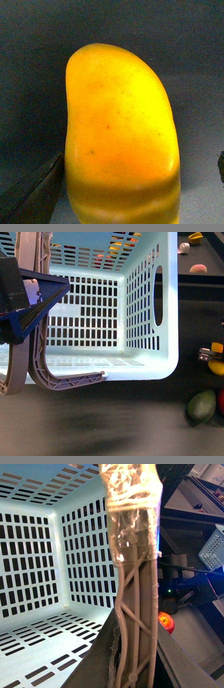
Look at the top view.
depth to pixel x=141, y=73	9 centimeters
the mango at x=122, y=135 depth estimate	8 centimeters
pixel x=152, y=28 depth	15 centimeters
